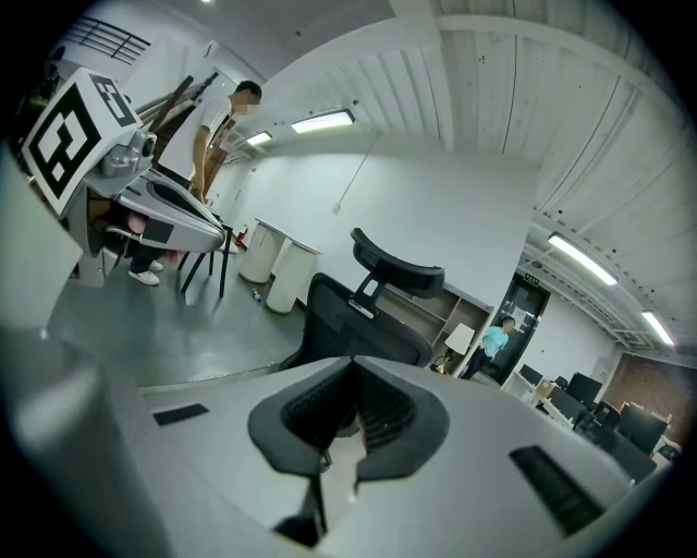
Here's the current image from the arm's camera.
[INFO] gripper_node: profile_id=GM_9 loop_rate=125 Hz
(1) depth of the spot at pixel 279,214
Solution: 2.49 m
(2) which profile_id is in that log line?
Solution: GM_9
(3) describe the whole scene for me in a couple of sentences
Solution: It's a wide fisheye view of an indoor room with white walls, a ribbed white ceiling and strip lights, with the gripper's dark jaws at the bottom. A person in a white top stands at the left near a device carrying a black-and-white marker cube, and a black mesh chair with a headrest is in the middle. On the right, someone in a light blue shirt is near a dark doorway, with desks and monitors beyond.
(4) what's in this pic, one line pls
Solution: A fisheye view from a gripper in an office or workshop space, with a black office chair ahead and two people further back.
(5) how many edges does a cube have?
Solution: A cube has 12 edges.
